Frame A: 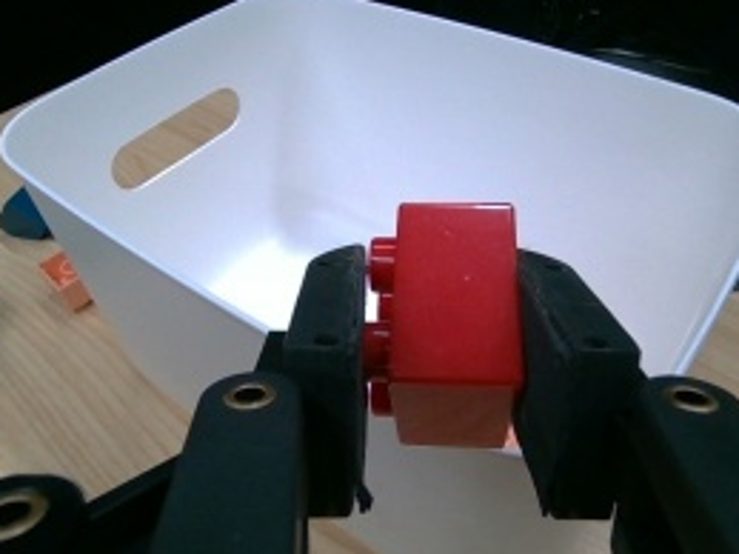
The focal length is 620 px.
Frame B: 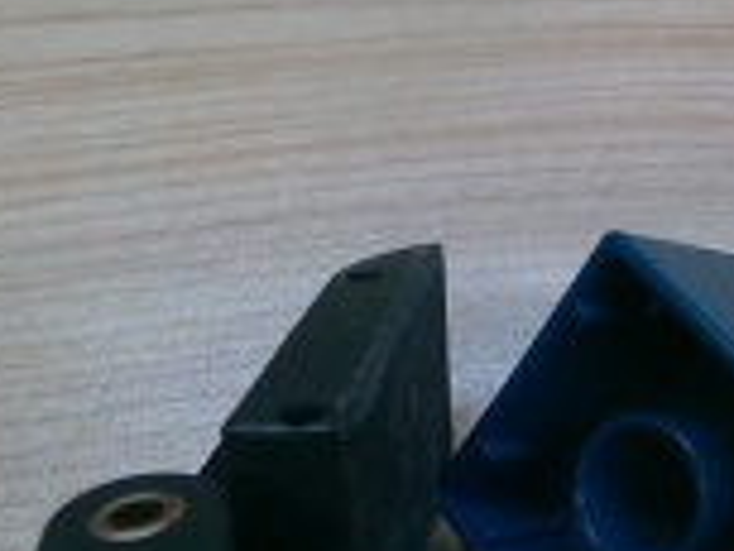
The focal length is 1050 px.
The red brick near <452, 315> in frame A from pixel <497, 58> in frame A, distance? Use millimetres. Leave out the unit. 216
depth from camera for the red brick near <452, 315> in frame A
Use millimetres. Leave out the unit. 96
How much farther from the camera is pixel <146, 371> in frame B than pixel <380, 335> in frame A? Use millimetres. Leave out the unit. 28
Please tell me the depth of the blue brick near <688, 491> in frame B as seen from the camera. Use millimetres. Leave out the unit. 82
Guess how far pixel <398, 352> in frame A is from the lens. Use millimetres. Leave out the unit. 93
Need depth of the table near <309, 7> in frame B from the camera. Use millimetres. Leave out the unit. 145
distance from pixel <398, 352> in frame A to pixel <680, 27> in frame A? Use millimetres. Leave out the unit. 1984
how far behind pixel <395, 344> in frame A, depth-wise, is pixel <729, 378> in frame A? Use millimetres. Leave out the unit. 221
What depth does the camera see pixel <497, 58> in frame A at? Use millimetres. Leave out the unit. 280
